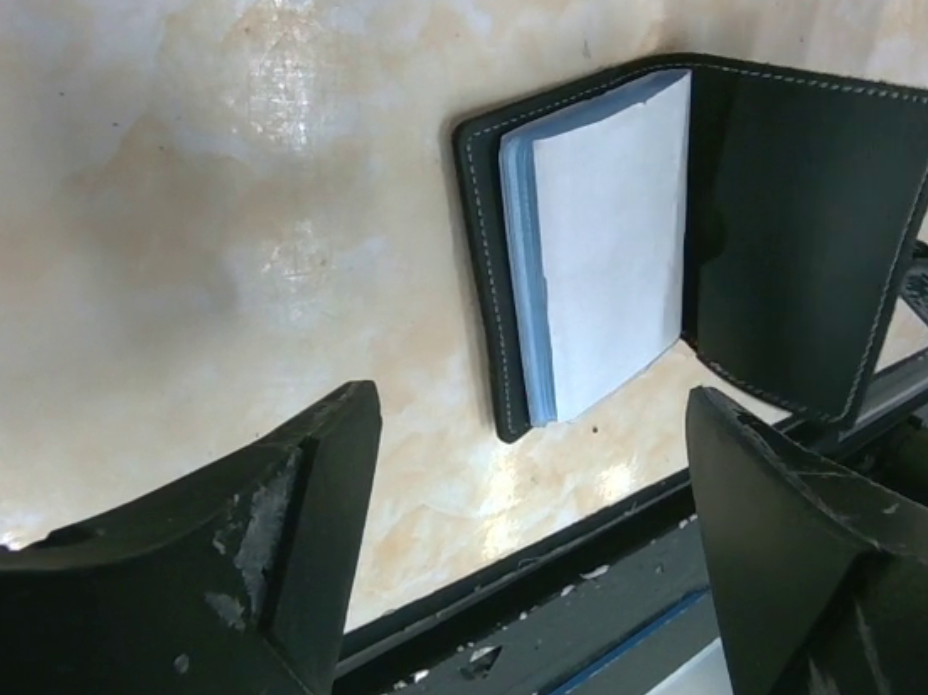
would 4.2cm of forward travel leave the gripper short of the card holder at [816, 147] yes
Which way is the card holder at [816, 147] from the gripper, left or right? right
